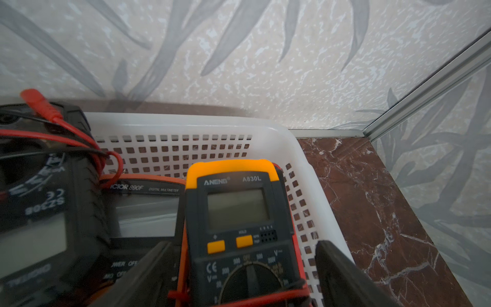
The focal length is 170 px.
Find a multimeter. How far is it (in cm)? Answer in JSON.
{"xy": [244, 253], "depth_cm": 10.1}
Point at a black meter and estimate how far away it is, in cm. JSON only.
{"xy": [53, 227], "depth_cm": 8.0}
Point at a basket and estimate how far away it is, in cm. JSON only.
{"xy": [159, 143], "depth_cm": 17.7}
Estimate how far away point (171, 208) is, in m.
0.138
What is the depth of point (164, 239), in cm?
12.4
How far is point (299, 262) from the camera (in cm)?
11.1
